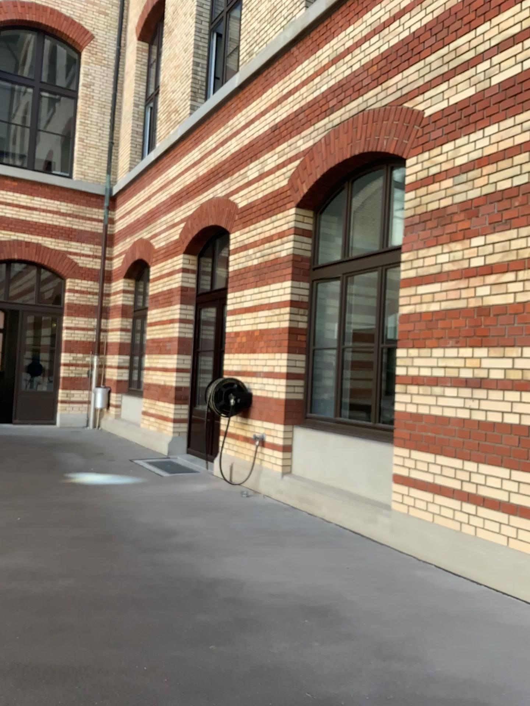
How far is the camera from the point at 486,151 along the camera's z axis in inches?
163

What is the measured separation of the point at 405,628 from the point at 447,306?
7.42 ft

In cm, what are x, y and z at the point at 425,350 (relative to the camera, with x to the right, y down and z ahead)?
(122, -1, 457)

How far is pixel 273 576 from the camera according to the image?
3.93m

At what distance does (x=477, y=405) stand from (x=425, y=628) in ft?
5.12

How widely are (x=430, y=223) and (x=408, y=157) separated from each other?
67cm

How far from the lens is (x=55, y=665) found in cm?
274

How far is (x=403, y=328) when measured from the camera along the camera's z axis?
4.80 m

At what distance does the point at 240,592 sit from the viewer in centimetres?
362

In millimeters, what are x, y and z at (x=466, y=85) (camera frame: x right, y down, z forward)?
(1474, -1955, 4371)

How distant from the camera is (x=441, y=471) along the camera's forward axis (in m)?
4.32

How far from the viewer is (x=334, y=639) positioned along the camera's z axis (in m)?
3.04

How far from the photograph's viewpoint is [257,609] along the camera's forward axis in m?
3.39

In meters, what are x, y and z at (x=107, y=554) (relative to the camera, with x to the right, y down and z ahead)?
(-1.13, 1.45, 4.23)

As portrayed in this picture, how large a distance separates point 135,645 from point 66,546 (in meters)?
1.65

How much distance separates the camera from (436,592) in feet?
12.1
